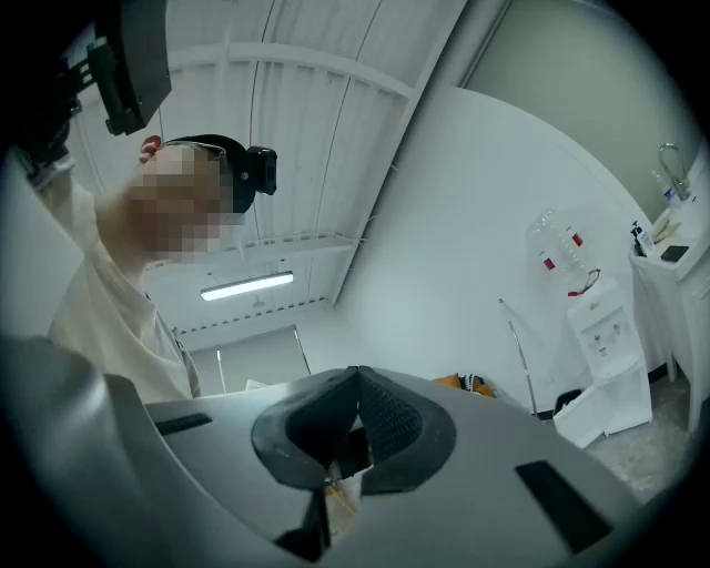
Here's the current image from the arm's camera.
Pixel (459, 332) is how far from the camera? About 132 cm.
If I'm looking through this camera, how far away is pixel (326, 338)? About 326 cm.
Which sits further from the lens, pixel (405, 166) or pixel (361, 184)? Pixel (361, 184).
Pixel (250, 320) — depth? About 308 cm.
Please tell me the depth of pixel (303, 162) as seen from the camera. About 134 cm.
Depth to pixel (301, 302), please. About 346 cm.
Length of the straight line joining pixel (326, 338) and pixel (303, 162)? About 295 cm.
